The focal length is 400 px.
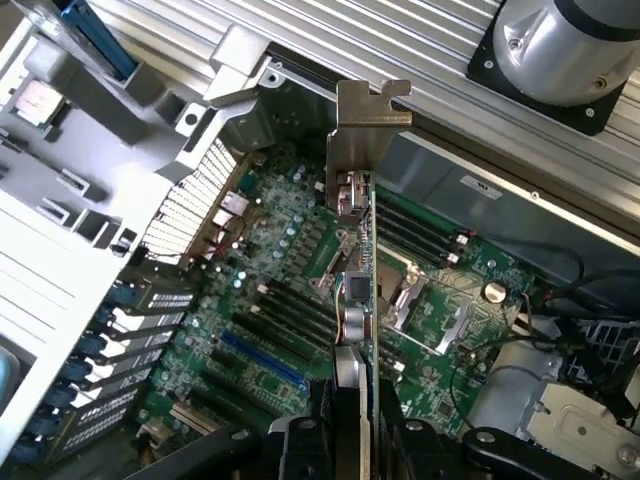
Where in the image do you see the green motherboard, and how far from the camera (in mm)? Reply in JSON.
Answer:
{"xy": [260, 336], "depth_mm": 381}

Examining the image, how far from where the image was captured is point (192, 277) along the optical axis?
393 mm

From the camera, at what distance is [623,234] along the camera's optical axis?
0.244 metres

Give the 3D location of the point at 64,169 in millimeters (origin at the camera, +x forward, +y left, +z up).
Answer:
(409, 267, 79)

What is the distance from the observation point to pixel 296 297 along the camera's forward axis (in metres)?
0.390

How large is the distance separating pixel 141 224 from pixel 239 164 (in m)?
0.148

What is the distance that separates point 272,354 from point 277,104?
23.2cm

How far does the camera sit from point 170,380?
388mm

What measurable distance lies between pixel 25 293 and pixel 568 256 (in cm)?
53.4

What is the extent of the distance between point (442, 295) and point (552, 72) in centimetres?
25.1

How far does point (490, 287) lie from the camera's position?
1.254 feet

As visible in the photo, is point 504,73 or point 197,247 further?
point 504,73

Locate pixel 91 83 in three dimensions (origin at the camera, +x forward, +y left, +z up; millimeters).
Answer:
(339, 198, 140)

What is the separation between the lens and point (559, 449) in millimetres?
289

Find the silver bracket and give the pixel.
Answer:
(362,135)

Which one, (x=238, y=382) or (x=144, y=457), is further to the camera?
(x=238, y=382)

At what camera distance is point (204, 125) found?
0.909 feet

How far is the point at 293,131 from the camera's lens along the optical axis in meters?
0.379

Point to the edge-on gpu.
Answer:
[357, 250]

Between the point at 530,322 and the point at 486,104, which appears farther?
the point at 486,104
